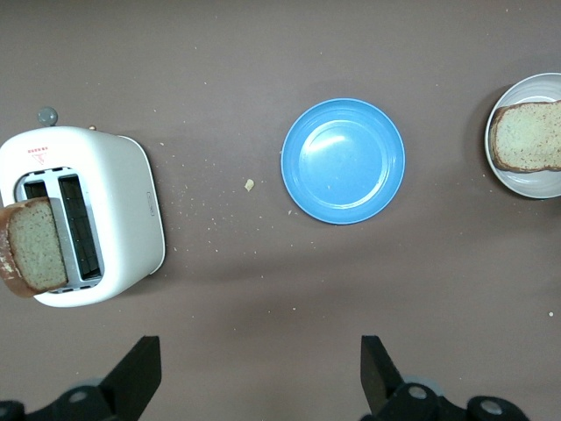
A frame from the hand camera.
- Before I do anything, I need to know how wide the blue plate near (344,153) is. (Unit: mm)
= 198
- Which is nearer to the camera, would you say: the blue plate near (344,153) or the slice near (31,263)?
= slice
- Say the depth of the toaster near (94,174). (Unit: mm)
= 404
